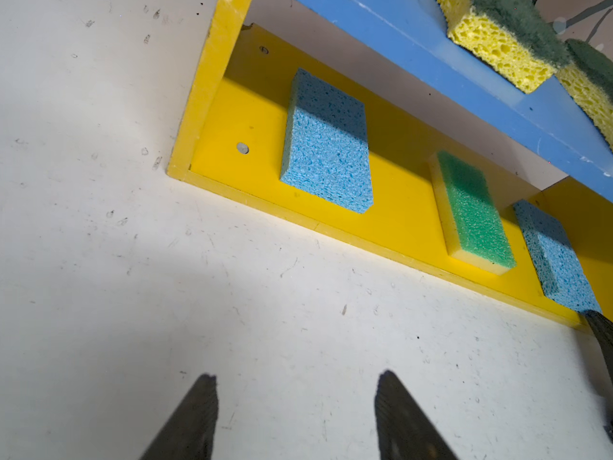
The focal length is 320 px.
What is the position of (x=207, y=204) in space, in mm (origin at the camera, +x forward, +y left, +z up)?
(214, 67, 17)

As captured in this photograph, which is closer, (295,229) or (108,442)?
(108,442)

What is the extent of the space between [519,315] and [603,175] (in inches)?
7.63

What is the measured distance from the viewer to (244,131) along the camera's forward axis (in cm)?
24.3

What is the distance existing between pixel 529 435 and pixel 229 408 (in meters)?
0.245

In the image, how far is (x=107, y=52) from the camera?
8.84 inches

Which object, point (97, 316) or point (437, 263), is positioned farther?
point (437, 263)

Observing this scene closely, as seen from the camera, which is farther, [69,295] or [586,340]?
[586,340]

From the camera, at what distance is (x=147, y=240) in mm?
185

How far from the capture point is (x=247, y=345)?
0.622 feet

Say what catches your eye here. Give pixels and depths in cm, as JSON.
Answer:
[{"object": "bright green sponge", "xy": [478, 213], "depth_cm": 32.5}]

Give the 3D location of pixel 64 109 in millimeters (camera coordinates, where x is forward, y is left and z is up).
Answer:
(191, 151, 70)

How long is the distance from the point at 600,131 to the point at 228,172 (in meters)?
0.265

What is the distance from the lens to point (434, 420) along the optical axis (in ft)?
0.767

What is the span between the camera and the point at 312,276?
23.4cm

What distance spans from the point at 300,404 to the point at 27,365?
132 millimetres

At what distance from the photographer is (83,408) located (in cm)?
14.2

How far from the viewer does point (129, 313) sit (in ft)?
0.544
